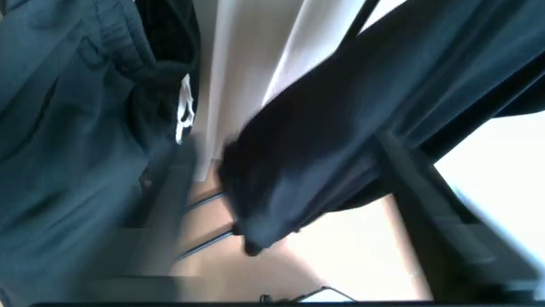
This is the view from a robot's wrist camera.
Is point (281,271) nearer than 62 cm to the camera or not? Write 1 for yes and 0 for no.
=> 0
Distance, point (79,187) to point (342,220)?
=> 127 cm
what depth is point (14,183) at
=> 16 cm
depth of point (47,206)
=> 18 cm
